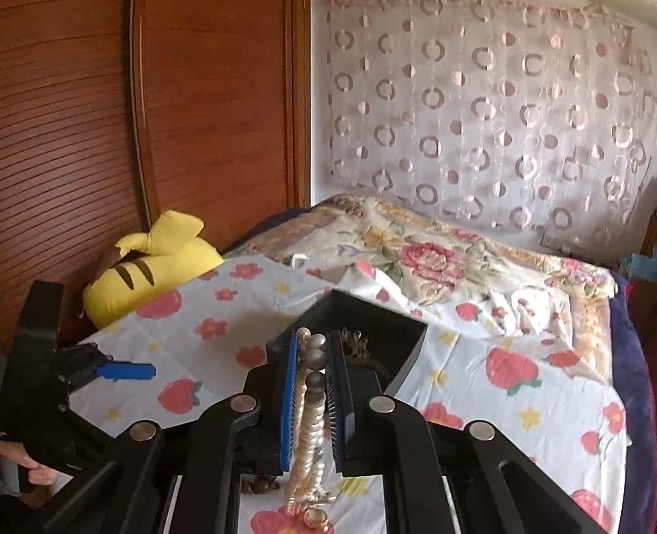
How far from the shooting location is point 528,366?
349 mm

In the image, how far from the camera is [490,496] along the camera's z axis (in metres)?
0.048

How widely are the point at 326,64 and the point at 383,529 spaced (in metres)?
2.448

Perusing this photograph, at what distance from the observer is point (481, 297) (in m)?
0.938

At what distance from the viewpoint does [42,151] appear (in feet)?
1.753

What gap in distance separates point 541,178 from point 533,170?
0.068m

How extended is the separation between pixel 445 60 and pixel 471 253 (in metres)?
1.281

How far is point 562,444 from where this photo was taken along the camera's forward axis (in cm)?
24.3

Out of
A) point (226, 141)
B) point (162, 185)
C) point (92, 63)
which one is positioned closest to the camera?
point (92, 63)

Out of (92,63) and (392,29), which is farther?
(392,29)

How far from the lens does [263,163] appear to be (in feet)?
4.110

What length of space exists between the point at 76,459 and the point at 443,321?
0.851 metres

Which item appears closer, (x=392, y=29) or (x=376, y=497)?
(x=376, y=497)

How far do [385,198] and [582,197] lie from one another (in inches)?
54.31

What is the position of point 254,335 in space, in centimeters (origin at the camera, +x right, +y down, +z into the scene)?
(-9.6, 9.0, 40.9)

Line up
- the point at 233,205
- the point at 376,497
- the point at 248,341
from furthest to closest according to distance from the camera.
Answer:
the point at 233,205, the point at 248,341, the point at 376,497

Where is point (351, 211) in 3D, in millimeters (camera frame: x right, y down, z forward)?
(101, -244, 1404)

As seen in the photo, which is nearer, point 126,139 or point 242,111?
point 126,139

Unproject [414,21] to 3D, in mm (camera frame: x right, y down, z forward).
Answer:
(569, -1543, 1565)

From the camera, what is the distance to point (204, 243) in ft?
2.749

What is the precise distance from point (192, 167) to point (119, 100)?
0.346 metres

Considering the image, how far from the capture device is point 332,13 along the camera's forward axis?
1772mm

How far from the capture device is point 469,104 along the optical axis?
1667 mm
